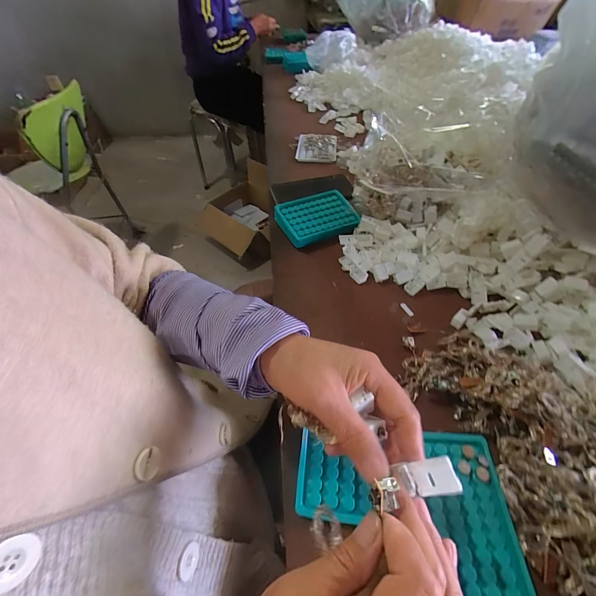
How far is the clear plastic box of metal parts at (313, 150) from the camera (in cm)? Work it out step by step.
Endpoints: (295, 149), (337, 149)
Actual span ≈ 10.1 cm
Apparent span = 337 − 295 = 42 px
Focal length ≈ 300 px
Depth = focal length × actual span ÷ apparent span = 300 × 10.1 ÷ 42 = 72.1 cm
